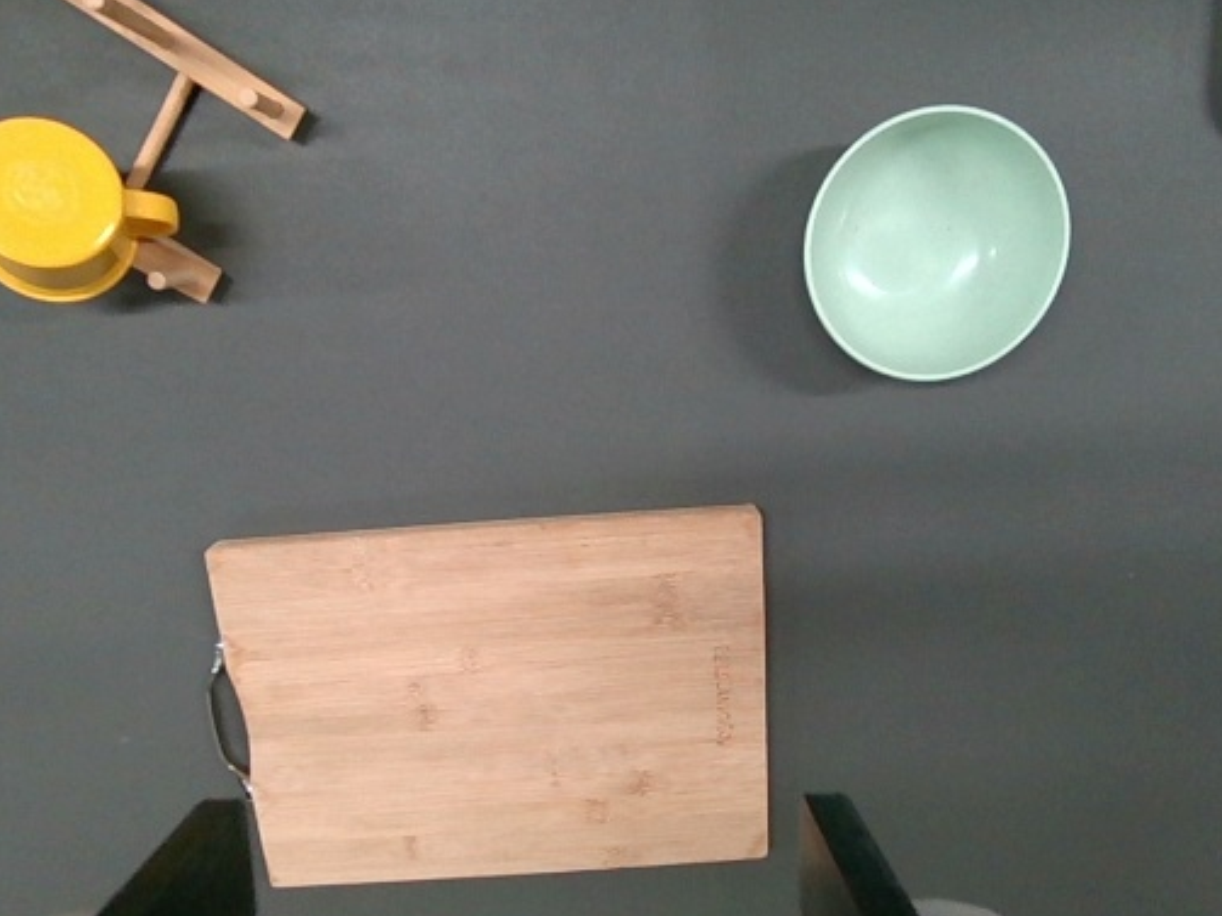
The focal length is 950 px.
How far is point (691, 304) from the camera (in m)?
0.532
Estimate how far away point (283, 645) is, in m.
0.575
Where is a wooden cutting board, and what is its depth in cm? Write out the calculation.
Pixel: (523, 696)
Endpoints: (244, 715), (763, 681)
Apparent size = √((763 − 244)² + (715 − 681)²) = 520 px
True size ≈ 32.4 cm
Depth = focal length × true size / apparent size = 950 × 32.4 / 520 = 59.2 cm
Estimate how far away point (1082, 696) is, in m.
0.597
